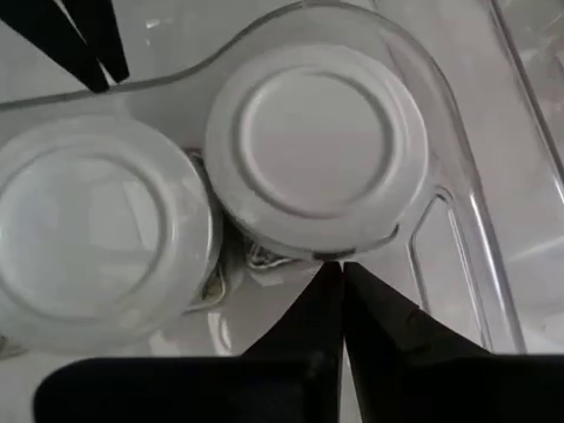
- Of the spot at pixel (46, 101) and the spot at pixel (387, 175), which lies nearer to the camera?
- The spot at pixel (387, 175) is closest.
- What distance separates the spot at pixel (330, 327) from the camera? Round it.
- Estimated at 3 inches.
- i need the depth for the spot at pixel (199, 260)
Round it.
- Its depth is about 3 inches.
- which of the spot at pixel (371, 133) and the spot at pixel (502, 182) does the camera see from farther away
- I think the spot at pixel (502, 182).
